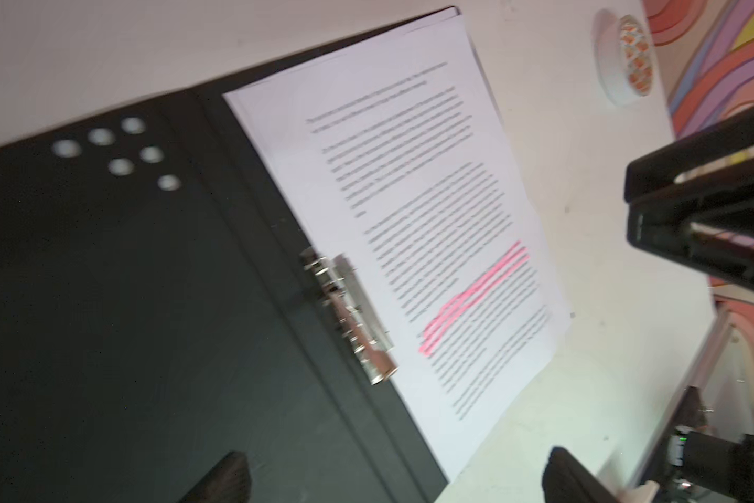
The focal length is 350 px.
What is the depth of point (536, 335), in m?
0.340
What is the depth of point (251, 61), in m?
0.213
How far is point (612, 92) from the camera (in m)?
0.429
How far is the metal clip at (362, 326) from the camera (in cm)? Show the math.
Physical size: about 9.3 cm
Edges: (322, 256), (390, 375)
Size in the image = sqrt((390 - 322)^2 + (375 - 256)^2) = 137 px
Distance = focal length * physical size / size in the image = 350 * 9.3 / 137 = 23.8 cm
